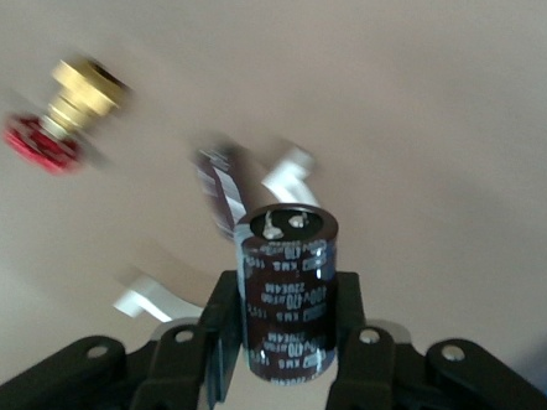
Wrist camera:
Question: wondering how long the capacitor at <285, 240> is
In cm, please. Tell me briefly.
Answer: In the real world, the longest dimension of the capacitor at <285, 240> is about 5.4 centimeters.

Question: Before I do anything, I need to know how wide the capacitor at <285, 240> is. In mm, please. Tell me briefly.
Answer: Edge to edge, the capacitor at <285, 240> spans 28 millimeters.

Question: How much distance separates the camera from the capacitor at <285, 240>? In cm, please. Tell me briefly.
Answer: The distance between the lens and the capacitor at <285, 240> is 13.9 centimeters.

